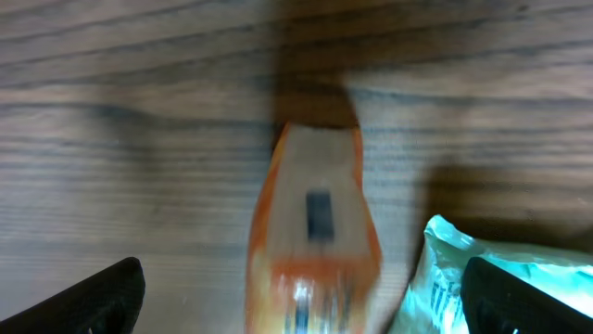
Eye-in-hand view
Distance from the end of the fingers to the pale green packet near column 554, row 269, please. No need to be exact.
The gap is 3 inches.
